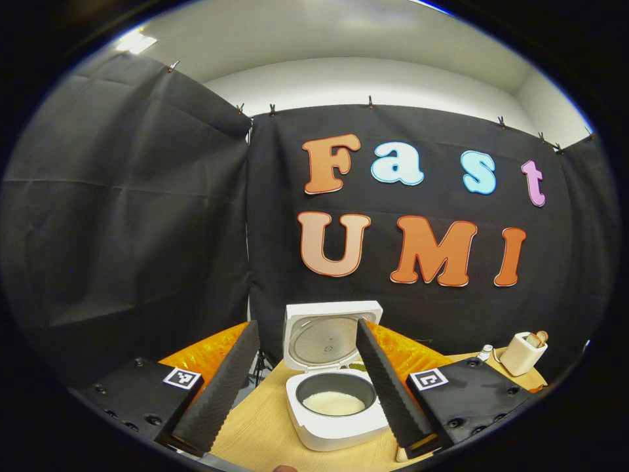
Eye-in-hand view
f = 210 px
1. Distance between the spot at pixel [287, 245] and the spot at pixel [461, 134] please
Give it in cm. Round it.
About 103 cm
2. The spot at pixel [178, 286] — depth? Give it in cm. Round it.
About 61 cm
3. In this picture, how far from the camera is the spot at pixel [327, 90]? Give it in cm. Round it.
About 89 cm
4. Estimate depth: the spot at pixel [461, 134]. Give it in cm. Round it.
About 66 cm
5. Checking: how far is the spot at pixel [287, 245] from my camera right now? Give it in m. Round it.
About 0.98 m
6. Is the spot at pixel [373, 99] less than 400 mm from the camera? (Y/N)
N
